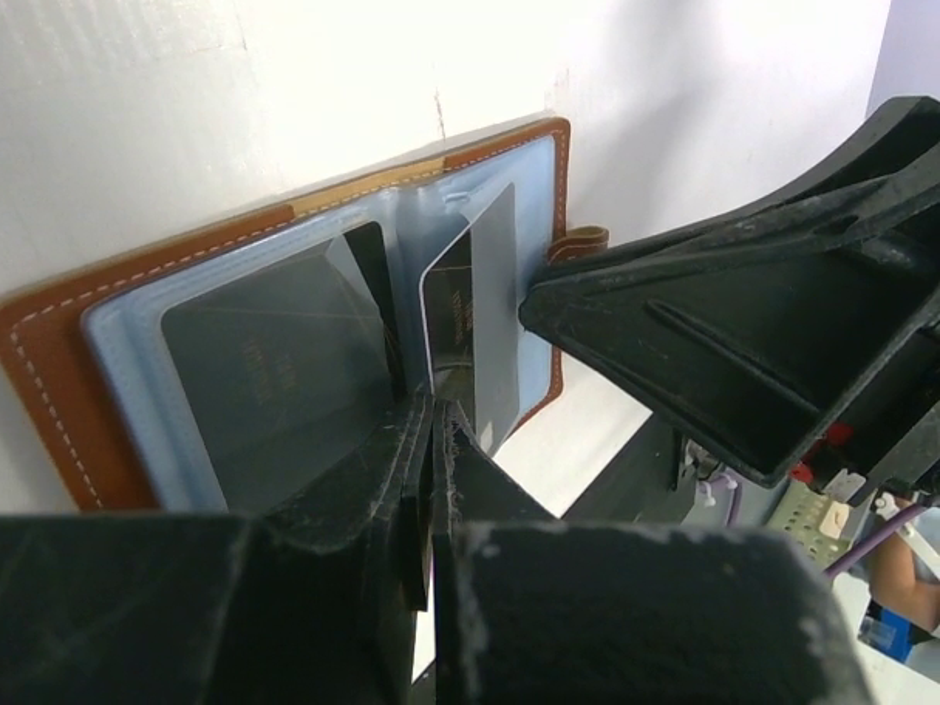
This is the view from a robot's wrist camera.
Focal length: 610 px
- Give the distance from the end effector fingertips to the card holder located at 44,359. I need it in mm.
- roughly 82 millimetres
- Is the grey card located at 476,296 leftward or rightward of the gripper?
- That's right.
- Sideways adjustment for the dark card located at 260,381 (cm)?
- Something like 3.6 centimetres to the left.
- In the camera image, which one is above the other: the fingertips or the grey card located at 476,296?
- The grey card located at 476,296 appears above the fingertips in the camera image.
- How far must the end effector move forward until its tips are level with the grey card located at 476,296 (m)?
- 0.030 metres.
